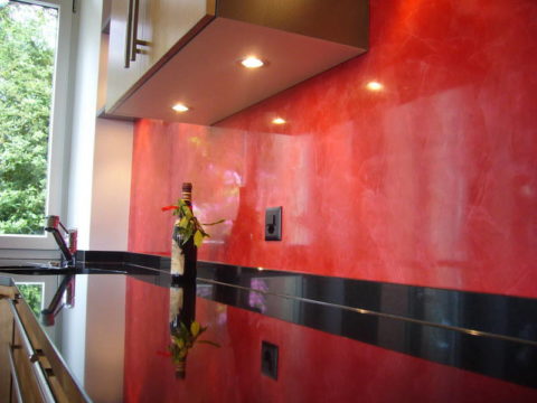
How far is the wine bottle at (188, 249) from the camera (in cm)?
172.8
